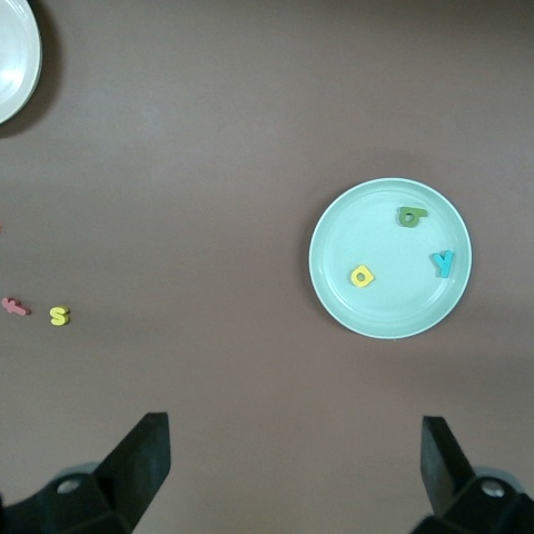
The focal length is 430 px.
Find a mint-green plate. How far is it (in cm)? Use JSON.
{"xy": [358, 233], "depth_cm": 54.0}
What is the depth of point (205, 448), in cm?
59.8
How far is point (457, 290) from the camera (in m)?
0.538
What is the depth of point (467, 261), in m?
0.529
